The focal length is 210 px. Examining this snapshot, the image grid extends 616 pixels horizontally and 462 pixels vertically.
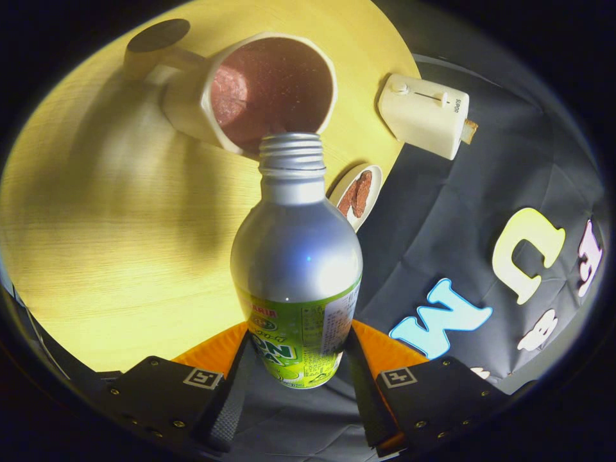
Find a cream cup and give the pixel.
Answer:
(264,90)

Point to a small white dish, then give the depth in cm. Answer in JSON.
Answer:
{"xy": [357, 192], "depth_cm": 46.9}

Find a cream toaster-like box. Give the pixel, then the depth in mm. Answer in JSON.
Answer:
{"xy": [424, 115], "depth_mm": 275}

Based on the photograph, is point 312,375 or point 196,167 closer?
point 312,375

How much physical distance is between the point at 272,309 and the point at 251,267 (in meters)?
0.022

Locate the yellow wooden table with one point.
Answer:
[110,224]

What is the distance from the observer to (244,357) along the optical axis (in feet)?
0.305

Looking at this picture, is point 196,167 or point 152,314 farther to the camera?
point 152,314

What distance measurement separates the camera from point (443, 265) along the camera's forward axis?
569 millimetres

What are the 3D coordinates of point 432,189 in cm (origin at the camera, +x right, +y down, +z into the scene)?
(40.1, -15.6, 57.9)

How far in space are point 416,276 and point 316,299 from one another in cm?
65.8

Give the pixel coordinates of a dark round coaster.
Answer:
(158, 35)

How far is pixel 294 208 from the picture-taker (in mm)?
81

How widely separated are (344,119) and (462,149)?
50.4 centimetres

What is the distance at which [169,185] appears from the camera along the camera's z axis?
0.584 feet

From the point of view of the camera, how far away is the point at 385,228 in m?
0.662

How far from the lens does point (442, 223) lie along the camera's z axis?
0.570m

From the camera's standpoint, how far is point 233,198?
0.828 feet

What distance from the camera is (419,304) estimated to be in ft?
1.981

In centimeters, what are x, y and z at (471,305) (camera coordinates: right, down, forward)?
(56.4, 27.9, 50.8)

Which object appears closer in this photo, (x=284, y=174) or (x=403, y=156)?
(x=284, y=174)

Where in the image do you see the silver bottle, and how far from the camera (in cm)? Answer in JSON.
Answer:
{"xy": [296, 256], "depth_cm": 7.6}

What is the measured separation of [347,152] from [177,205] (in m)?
0.310
